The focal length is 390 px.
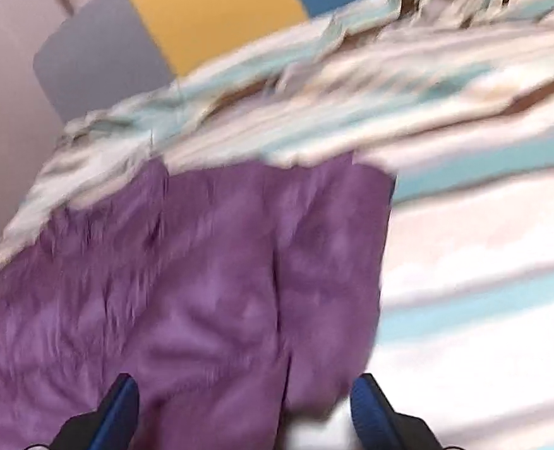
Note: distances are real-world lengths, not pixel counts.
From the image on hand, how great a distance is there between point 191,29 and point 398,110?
2.603ft

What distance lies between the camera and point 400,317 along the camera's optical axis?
0.602 ft

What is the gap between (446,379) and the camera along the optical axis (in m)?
0.149

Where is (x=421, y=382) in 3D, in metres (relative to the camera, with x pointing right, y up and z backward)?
(0.065, -0.067, -0.153)

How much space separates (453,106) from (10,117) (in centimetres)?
161.6

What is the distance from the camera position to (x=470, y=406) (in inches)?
5.32

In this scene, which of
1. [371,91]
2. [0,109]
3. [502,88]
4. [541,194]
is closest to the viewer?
[541,194]

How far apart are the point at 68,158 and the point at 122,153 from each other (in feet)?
1.076

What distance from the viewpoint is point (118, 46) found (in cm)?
94.1

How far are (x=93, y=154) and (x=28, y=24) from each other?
0.817 m

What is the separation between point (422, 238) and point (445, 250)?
0.055ft

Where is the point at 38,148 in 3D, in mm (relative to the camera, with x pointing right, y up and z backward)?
(-979, 360, -1389)

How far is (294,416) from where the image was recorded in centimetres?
16.3

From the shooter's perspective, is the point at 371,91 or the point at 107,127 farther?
the point at 107,127

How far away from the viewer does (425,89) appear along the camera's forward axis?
0.334 meters

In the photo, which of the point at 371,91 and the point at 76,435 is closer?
the point at 76,435

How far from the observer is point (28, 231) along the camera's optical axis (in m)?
0.579

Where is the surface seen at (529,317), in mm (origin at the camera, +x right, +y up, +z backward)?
(122, -39, -153)

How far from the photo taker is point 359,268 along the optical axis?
195 mm

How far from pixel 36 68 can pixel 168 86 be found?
45.3cm

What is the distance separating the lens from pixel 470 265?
18.9cm

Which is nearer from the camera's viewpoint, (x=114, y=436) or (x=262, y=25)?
(x=114, y=436)

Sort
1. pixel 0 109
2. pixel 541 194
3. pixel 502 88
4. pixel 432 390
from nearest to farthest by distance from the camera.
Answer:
pixel 432 390 → pixel 541 194 → pixel 502 88 → pixel 0 109
